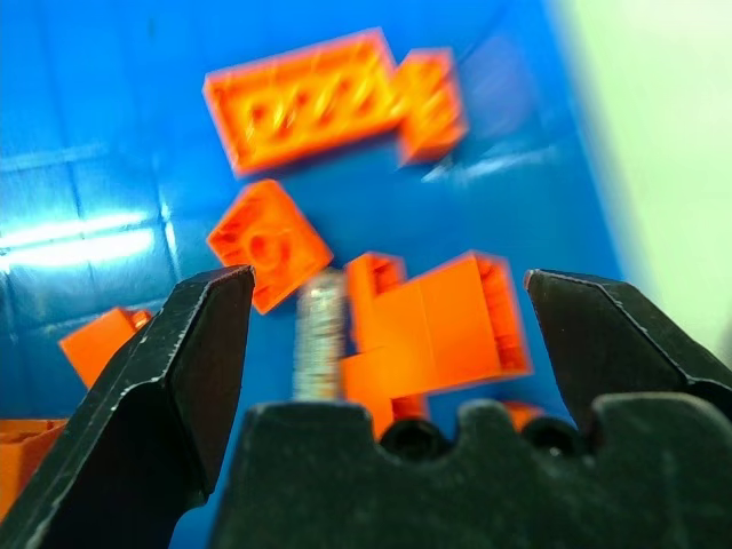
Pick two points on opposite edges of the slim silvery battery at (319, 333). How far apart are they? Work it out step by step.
Actual size ≈ 1.7 cm
Edge pixels: (295, 333), (345, 335)
Apparent size = √((345 - 295)² + (335 - 333)²) = 50 px
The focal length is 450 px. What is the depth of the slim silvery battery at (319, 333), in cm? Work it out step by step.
Distance = focal length × actual size / apparent size = 450 × 1.7 / 50 = 15.3 cm
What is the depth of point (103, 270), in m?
0.15
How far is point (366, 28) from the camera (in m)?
0.17
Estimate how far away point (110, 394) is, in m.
0.06
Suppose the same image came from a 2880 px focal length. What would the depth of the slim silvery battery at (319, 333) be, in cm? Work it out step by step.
Distance = focal length × actual size / apparent size = 2880 × 1.7 / 50 = 97.9 cm
